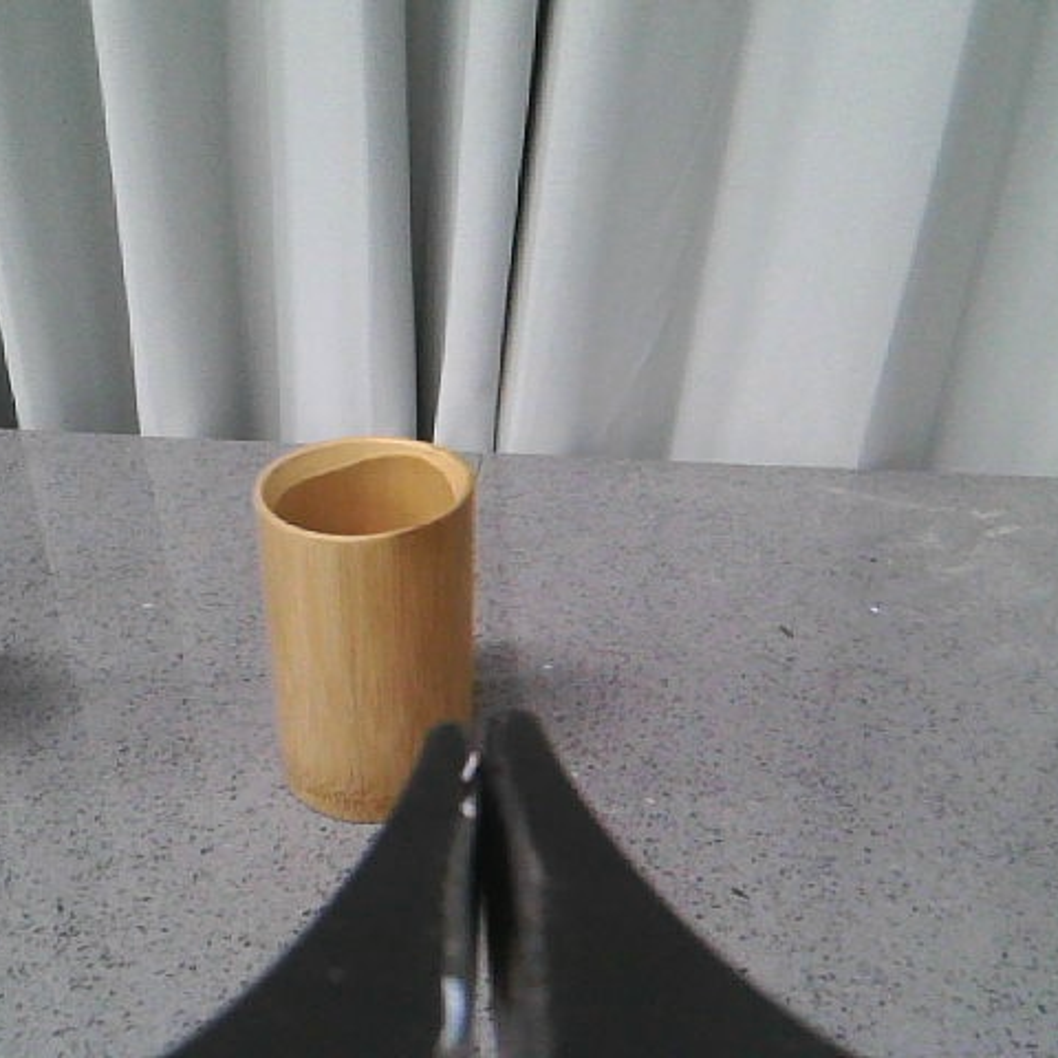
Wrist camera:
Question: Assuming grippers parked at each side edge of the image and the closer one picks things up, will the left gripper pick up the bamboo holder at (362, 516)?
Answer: Yes

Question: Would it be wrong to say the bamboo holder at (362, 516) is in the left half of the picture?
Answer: No

